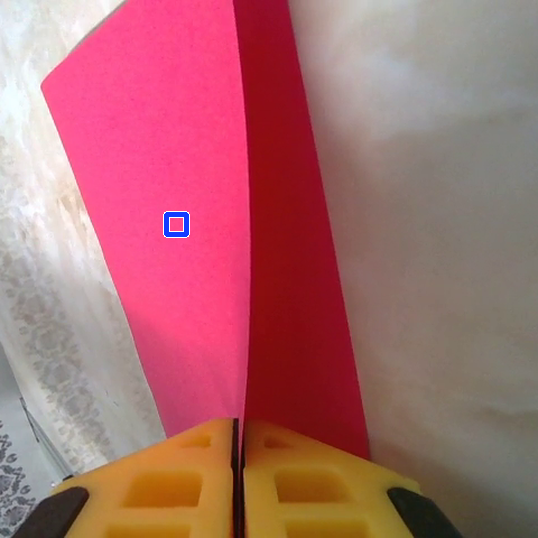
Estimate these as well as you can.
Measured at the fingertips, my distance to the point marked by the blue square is 5.0 cm.
